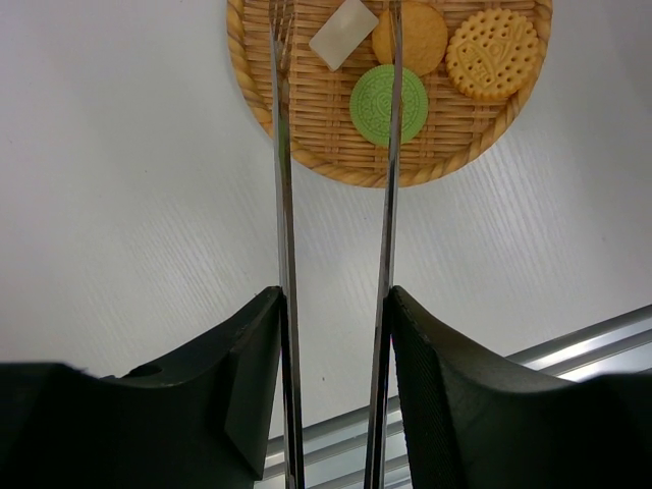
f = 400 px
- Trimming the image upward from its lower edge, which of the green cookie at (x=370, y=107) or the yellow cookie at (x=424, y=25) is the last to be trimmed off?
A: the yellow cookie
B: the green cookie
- A
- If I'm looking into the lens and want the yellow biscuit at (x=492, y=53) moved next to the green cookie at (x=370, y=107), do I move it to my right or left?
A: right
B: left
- A
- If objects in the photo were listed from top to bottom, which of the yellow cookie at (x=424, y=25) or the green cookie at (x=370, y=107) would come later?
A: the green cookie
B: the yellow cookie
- A
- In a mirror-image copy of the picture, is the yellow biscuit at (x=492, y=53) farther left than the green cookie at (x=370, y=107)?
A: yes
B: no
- A
